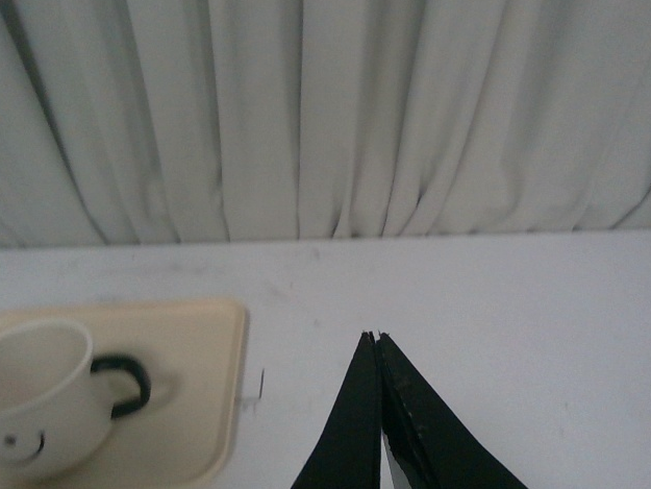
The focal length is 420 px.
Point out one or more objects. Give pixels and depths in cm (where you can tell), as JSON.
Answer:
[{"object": "mug", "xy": [39, 394]}, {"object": "plate", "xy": [204, 400], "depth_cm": 37.6}]

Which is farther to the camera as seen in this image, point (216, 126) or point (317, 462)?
point (216, 126)

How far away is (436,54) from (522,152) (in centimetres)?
18.5

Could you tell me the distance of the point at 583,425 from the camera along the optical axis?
36.0cm

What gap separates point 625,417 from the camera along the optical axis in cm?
36.7

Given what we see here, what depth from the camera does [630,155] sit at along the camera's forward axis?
21.63 inches

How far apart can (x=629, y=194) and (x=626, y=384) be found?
319 millimetres

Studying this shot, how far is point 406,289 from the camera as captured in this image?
0.516 m

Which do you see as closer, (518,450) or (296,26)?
(518,450)

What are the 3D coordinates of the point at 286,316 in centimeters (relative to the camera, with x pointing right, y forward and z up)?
(-4.4, 47.6, -8.3)

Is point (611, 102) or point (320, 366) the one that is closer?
point (320, 366)

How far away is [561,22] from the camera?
1.478 ft

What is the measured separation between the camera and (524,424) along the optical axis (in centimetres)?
36.0

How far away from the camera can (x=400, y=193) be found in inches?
21.98

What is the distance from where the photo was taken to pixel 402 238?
2.022 feet

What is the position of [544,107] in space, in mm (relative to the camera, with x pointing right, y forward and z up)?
(266, 502, 166)

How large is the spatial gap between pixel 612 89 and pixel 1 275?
800 millimetres

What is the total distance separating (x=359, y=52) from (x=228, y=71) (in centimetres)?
14.3
